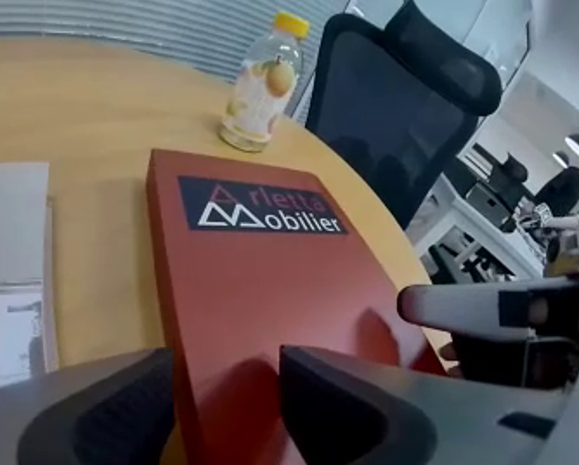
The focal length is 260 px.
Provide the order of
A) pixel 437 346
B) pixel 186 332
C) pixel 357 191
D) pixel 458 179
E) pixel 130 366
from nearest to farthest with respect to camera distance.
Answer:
1. pixel 130 366
2. pixel 186 332
3. pixel 437 346
4. pixel 357 191
5. pixel 458 179

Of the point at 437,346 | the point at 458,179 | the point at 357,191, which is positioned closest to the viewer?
the point at 437,346

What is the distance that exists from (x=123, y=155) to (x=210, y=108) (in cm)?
21.5

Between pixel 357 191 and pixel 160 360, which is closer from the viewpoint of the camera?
pixel 160 360

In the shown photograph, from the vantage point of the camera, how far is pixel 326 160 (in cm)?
44.0

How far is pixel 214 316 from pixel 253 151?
0.261 metres

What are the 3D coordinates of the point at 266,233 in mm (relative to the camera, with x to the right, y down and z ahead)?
(-14, 1, 165)

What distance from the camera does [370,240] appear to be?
1.019ft

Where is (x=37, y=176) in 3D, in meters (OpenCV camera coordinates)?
(-0.139, -0.032, 0.102)

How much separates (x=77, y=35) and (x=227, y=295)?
741 millimetres

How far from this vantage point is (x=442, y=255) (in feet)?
2.240

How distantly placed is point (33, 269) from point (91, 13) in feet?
2.324

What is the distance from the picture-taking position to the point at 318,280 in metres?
0.145

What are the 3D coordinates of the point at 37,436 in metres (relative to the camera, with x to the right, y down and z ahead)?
(-0.045, 0.041, 0.028)

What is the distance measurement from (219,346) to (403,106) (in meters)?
0.669

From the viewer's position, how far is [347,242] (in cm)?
17.3

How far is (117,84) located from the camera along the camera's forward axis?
1.000 feet

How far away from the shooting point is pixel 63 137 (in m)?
0.180

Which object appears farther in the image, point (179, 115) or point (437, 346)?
point (179, 115)

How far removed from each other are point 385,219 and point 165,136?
0.313m

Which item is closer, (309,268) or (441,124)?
(309,268)

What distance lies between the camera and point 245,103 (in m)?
0.280

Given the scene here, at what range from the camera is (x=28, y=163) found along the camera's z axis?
0.103 metres
